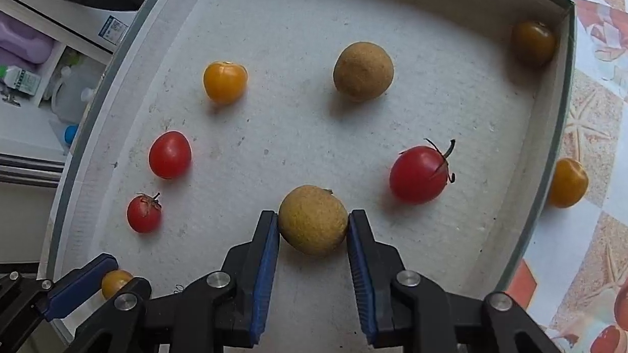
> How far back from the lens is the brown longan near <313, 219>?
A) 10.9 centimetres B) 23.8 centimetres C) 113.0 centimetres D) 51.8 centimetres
A
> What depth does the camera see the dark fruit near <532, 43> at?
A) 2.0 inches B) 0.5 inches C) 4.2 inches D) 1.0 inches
C
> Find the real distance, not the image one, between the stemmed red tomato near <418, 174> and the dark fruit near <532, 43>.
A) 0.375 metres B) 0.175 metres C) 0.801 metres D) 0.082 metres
D
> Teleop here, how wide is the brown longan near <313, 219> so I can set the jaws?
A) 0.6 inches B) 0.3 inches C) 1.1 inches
C
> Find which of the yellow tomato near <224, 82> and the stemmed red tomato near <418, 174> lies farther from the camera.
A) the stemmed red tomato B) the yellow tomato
B
